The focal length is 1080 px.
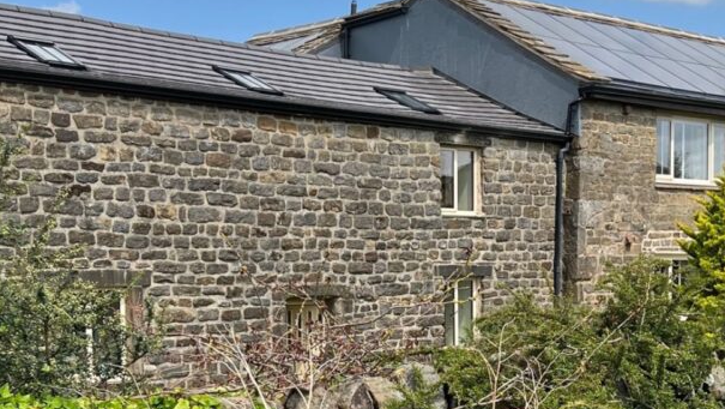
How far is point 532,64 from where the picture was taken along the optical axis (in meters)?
18.0

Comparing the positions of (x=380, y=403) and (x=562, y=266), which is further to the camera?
(x=562, y=266)

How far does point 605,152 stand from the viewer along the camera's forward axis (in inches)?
688

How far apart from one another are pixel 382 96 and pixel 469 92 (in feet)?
9.85

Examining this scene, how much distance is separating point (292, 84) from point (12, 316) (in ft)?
26.6

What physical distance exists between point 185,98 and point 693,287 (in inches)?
267

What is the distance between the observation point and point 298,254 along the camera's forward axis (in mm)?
14446

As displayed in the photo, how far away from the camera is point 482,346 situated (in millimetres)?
9274

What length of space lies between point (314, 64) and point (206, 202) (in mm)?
4279

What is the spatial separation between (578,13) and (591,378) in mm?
14916

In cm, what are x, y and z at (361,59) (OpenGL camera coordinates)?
(-2, 299, -2218)

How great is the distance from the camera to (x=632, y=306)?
30.1ft

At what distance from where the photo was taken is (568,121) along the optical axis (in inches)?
682

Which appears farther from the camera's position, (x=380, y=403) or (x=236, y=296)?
(x=236, y=296)

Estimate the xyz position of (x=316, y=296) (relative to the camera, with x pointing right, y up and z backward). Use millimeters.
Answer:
(-617, -1258, -14809)

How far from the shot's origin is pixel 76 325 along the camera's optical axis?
8.28m

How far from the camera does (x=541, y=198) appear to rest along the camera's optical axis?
17.2 metres

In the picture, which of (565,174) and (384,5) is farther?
(384,5)

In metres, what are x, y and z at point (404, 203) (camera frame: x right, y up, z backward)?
(0.61, 0.02, -15.53)

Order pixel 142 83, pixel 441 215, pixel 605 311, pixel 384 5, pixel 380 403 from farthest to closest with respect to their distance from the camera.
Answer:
pixel 384 5, pixel 441 215, pixel 142 83, pixel 605 311, pixel 380 403

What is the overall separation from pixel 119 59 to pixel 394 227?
444 centimetres

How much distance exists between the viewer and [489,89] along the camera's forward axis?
18940mm

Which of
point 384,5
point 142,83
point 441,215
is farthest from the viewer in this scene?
point 384,5
